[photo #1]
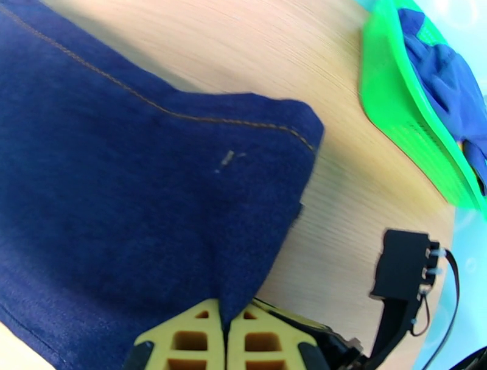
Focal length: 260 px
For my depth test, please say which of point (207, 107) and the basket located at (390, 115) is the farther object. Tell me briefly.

I think the basket located at (390, 115).

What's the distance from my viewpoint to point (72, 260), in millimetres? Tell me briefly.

Roughly 137 mm from the viewpoint.

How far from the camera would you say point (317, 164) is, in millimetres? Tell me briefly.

Estimated at 219 mm.

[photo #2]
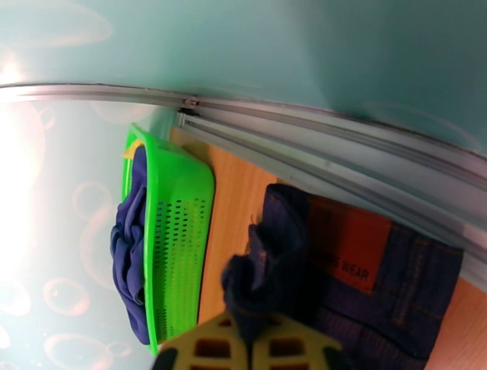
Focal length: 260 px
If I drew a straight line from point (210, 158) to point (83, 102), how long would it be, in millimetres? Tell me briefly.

Approximately 347 mm.

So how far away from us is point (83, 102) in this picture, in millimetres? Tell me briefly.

About 433 mm from the camera.

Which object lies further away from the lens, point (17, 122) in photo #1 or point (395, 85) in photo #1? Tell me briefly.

Point (395, 85) in photo #1, by depth.

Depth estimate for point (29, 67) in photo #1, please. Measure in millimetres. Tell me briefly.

Roughly 138 mm from the viewpoint.

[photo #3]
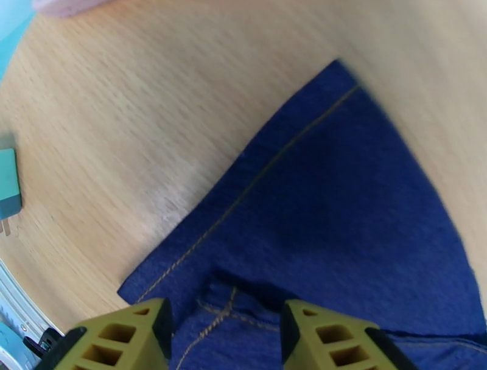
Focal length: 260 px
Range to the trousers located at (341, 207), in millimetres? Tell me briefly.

Depth: 103 mm.

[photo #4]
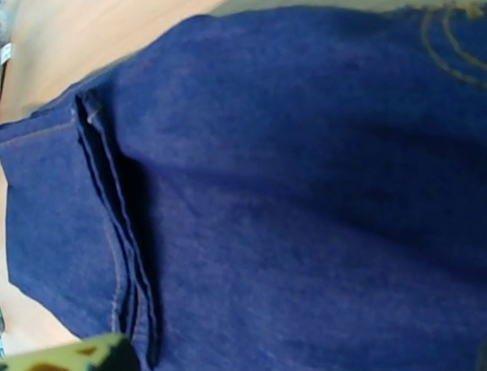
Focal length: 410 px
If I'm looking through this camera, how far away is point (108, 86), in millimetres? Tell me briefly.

The camera is 209 mm from point (108, 86).

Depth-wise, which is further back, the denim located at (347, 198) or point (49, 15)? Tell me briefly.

Point (49, 15) is the more distant one.

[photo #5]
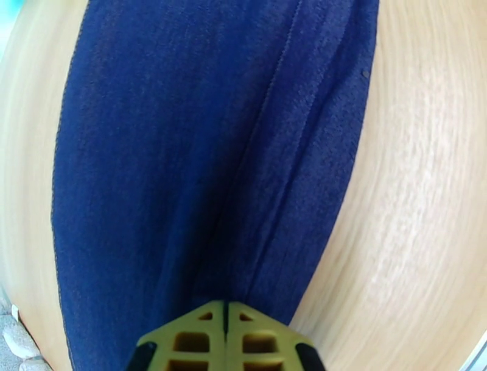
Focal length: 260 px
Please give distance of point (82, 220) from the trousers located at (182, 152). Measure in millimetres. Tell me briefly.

Close to 89 mm.

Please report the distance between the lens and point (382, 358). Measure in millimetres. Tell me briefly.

It's 84 mm away.

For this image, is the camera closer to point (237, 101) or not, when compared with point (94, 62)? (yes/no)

yes

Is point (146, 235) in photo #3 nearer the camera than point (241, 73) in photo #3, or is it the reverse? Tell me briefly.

Should be point (241, 73) in photo #3.

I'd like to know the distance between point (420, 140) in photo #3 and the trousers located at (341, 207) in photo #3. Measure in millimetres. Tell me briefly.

My estimate is 54 mm.

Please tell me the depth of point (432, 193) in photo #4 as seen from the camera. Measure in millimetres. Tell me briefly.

Roughly 111 mm.

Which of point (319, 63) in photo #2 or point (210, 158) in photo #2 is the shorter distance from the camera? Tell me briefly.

Closer: point (319, 63) in photo #2

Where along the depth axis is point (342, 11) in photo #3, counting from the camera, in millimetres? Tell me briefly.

Point (342, 11) in photo #3 sits about 84 mm away.

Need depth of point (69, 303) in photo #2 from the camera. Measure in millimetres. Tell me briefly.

It's about 545 mm away.

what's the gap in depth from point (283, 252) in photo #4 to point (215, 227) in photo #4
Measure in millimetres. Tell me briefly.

Point (215, 227) in photo #4 sits 25 mm further back.

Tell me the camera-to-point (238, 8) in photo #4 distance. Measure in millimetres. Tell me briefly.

Approximately 186 mm.

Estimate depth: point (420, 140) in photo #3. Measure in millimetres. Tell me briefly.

Around 93 mm.

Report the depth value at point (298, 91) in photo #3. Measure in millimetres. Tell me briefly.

Roughly 94 mm from the viewpoint.

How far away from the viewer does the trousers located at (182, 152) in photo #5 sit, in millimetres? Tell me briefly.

Roughly 114 mm.

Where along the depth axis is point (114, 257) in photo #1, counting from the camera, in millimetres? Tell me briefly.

Somewhere near 149 mm.

